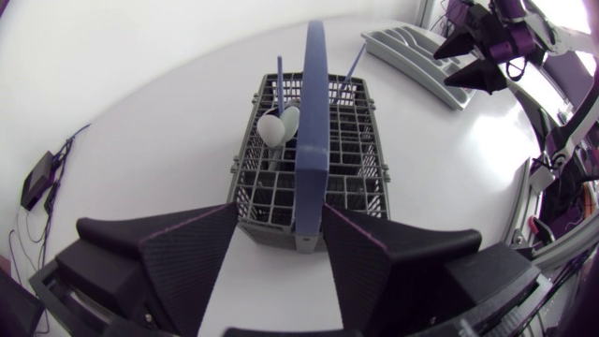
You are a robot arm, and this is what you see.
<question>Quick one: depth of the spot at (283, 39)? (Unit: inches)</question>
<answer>Depth: 24.6 inches.</answer>
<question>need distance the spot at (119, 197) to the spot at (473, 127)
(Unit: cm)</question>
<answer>My estimate is 81.5 centimeters.</answer>
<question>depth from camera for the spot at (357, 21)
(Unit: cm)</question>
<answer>Somewhere near 74.8 centimeters.</answer>
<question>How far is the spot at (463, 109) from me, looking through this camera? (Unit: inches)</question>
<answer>Maybe 14.8 inches.</answer>
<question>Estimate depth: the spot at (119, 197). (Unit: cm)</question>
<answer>31.4 centimeters or so.</answer>
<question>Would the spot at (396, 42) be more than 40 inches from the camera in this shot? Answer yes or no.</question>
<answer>no</answer>
